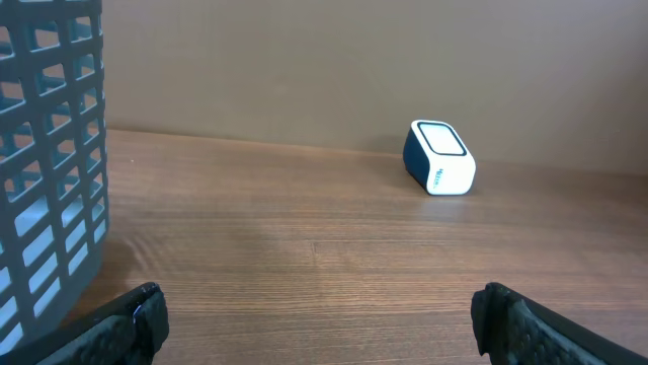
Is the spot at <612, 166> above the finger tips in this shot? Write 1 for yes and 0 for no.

1

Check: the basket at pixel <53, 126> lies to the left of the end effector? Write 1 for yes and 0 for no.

1

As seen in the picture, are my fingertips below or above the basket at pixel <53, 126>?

below

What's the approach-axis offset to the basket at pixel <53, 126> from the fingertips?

0.119 meters

